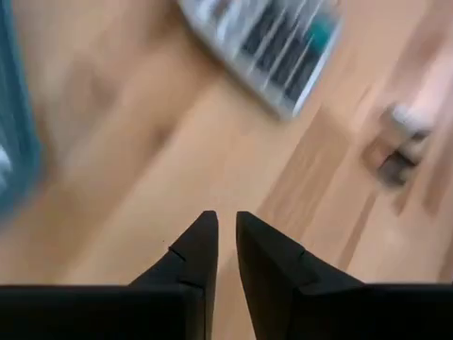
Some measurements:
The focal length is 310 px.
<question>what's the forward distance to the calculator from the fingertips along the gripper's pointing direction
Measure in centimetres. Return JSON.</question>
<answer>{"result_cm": 15.9}</answer>
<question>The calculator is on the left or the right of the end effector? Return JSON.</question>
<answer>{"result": "right"}</answer>
